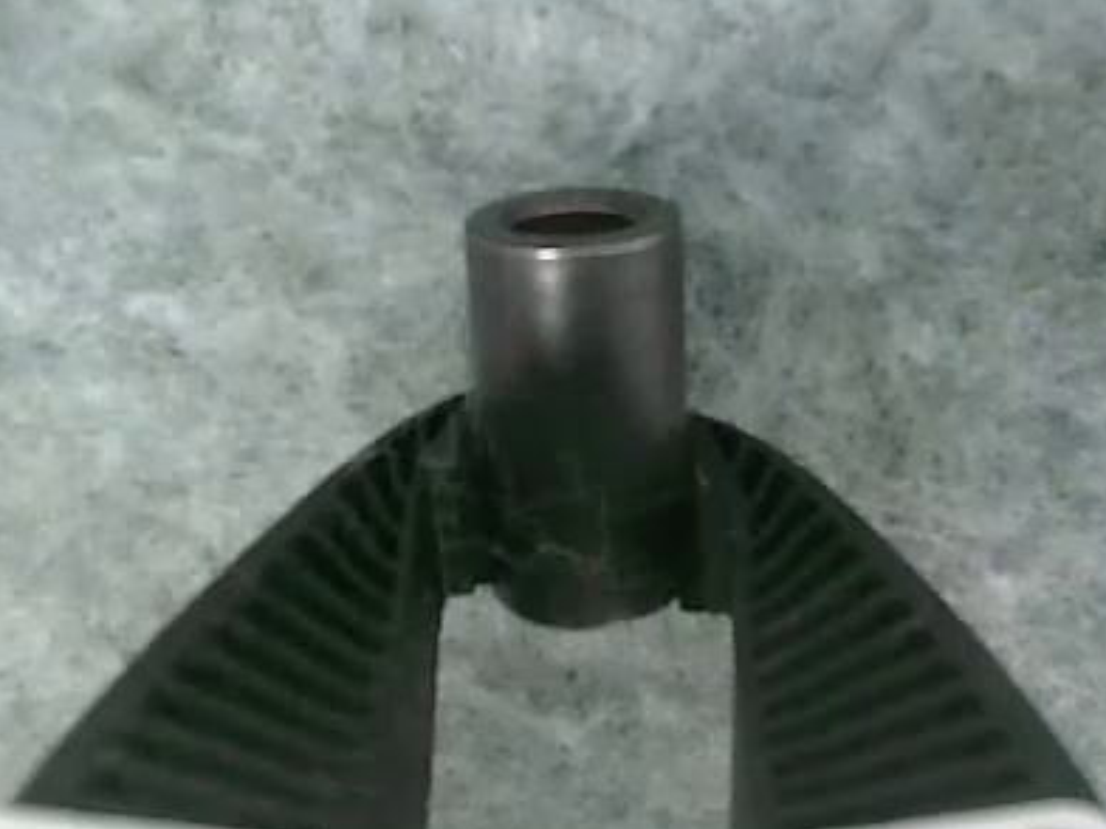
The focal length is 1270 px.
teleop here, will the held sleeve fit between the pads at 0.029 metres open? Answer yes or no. yes
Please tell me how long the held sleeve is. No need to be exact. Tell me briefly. Judging from the image, the held sleeve is about 0.04 metres long.
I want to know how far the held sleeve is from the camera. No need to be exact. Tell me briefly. The camera sees the held sleeve at a depth of 0.10 metres.
